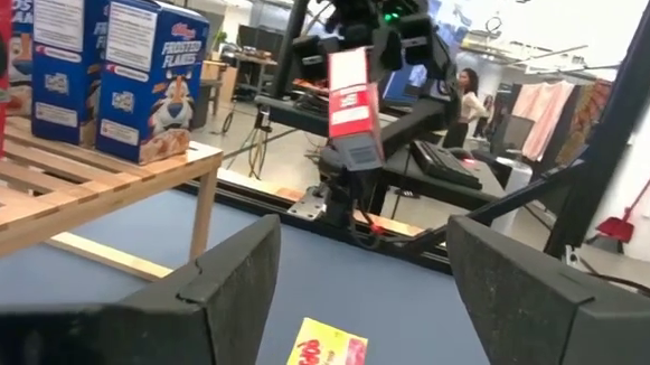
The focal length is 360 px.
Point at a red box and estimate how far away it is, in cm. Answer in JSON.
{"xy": [355, 124], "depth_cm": 35.1}
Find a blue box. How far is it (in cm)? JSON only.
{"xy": [158, 33], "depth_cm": 26.1}
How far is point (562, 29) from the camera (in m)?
3.949
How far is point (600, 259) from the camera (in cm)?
339.9
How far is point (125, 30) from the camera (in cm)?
26.0
